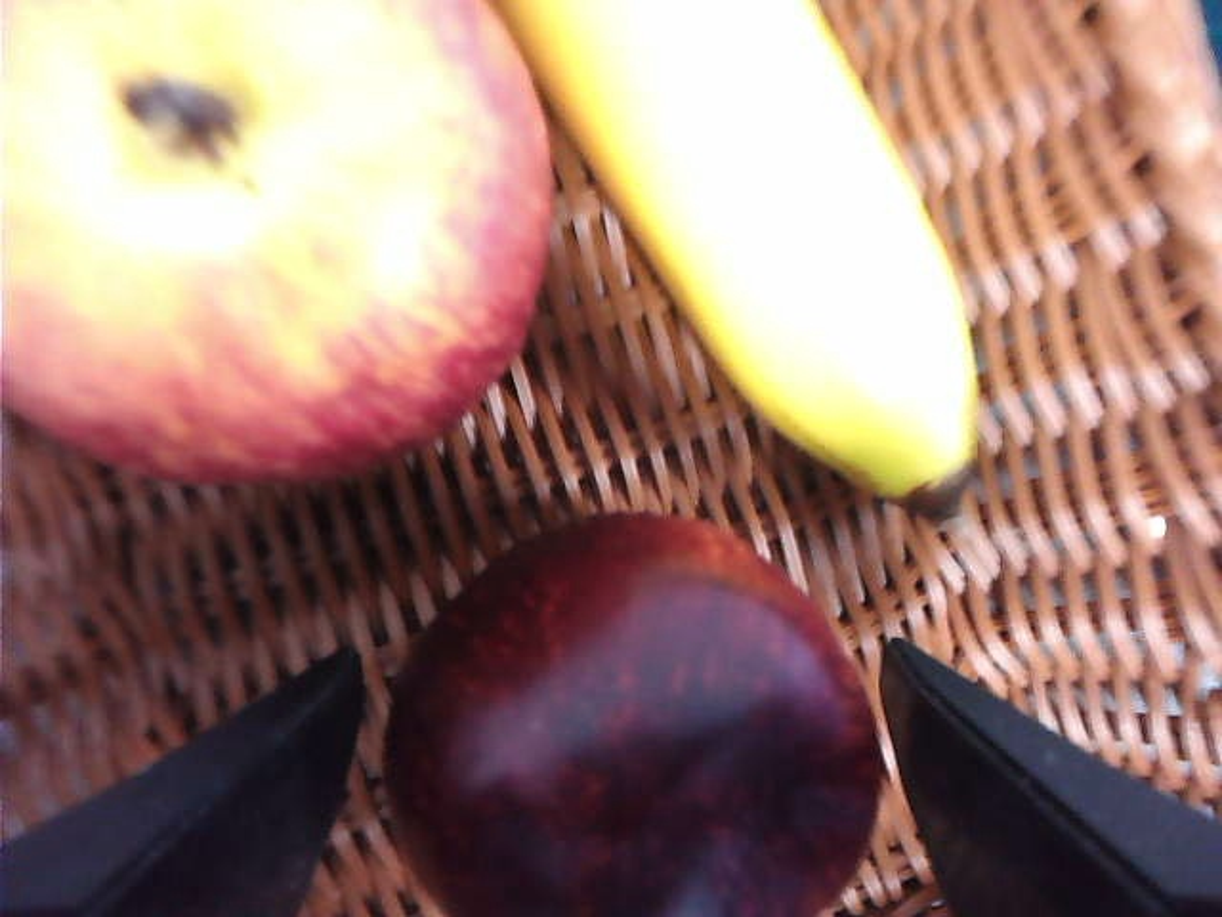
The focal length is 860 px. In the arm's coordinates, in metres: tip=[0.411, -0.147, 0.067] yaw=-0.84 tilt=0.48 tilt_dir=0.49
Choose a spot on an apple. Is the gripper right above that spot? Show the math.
Apple: at (631, 734)
Going straight down, the gripper lands at: (632, 667)
Offset right in the image ≈ -0.003 m
Offset up in the image ≈ -0.002 m
Image right, in the arm's axes = (cos(yaw), sin(yaw)) = (cos(-0.84), sin(-0.84)) = (0.667, -0.745)
Image up, in the arm's axes = (-sin(yaw), cos(yaw)) = (0.745, 0.667)
Move = offset right × image right + offset up × image up = -0.003 × (0.667, -0.745) + (-0.002) × (0.745, 0.667) = (-0.003, 0.001) m
Goal = tip + move = (0.411, -0.147) + (-0.003, 0.001) = (0.408, -0.146) m
Distance to move = √((-0.003)² + 0.001²) = 0.003 m
Lined up (within 0.02 m)? 0.003 < 0.02, so yes
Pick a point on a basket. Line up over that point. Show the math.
Basket: at (1054, 125)
Going straight down, the gripper lands at: (632, 667)
Offset right in the image ≈ 0.058 m
Offset up in the image ≈ 0.075 m
Image right, in the arm's axes = (cos(yaw), sin(yaw)) = (cos(-0.84), sin(-0.84)) = (0.667, -0.745)
Image up, in the arm's axes = (-sin(yaw), cos(yaw)) = (0.745, 0.667)
Move = offset right × image right + offset up × image up = 0.058 × (0.667, -0.745) + 0.075 × (0.745, 0.667) = (0.095, 0.007) m
Goal = tip + move = (0.411, -0.147) + (0.095, 0.007) = (0.506, -0.140) m
Distance to move = √(0.095² + 0.007²) = 0.095 m
Lined up to begin with (within 0.02 m)? 0.095 ≥ 0.02, so no
